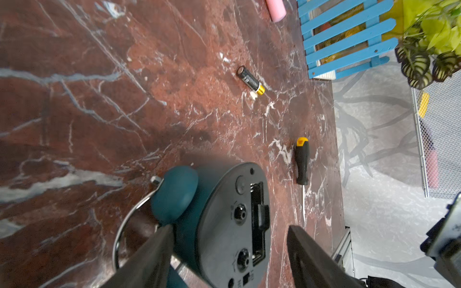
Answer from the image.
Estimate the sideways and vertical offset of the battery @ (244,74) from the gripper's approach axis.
1.9 centimeters right and 6.8 centimeters up.

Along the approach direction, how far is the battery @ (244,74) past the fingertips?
Roughly 16.0 centimeters.

